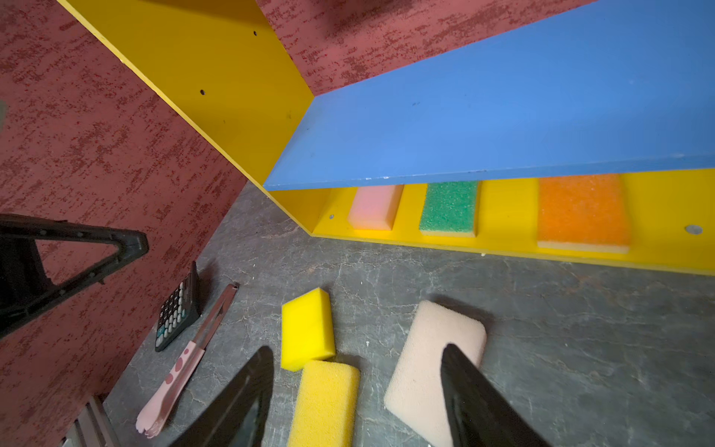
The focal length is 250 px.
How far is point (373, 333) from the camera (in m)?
0.329
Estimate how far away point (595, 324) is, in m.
0.233
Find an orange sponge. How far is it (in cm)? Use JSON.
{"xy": [582, 202], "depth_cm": 26.3}
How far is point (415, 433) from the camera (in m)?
0.253
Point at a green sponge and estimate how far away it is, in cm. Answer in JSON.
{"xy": [450, 202], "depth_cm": 33.8}
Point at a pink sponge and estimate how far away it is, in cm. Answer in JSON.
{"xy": [375, 202], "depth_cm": 39.2}
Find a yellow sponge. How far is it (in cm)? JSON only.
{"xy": [324, 418], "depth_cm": 27.8}
